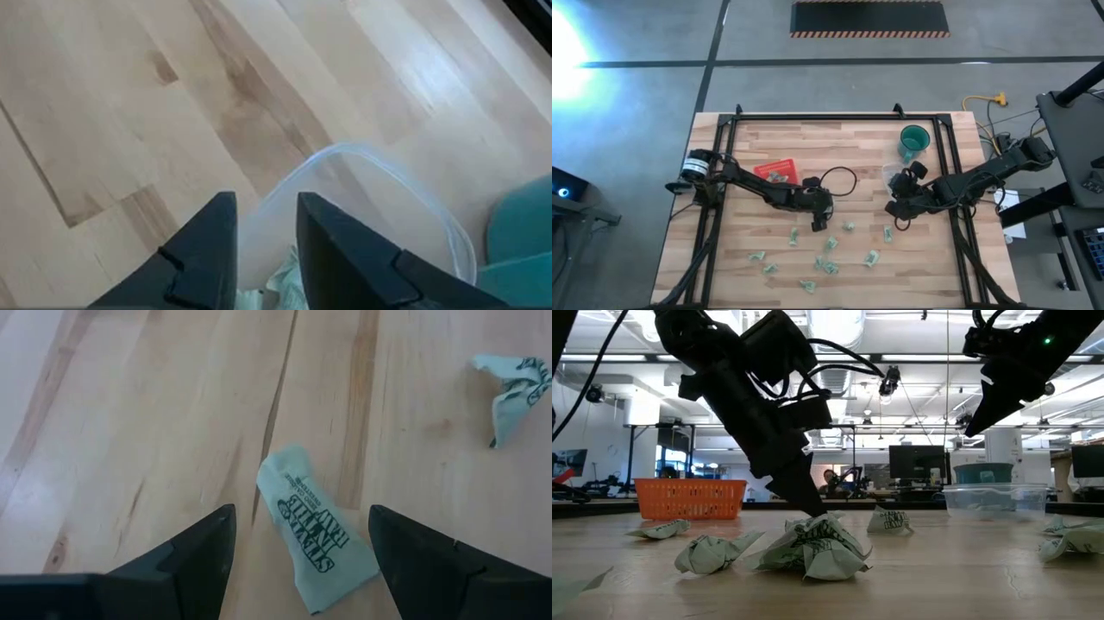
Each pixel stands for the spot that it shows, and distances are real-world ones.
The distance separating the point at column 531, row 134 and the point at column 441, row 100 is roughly 2.8 inches.
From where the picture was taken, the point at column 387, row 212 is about 10.5 inches away.
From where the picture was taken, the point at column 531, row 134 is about 13.0 inches away.
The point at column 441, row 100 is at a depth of 12.3 inches.
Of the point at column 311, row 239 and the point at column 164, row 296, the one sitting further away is the point at column 311, row 239.
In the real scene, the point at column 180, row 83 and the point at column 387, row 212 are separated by 5.3 inches, point to point.
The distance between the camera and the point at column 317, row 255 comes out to 3.7 inches.
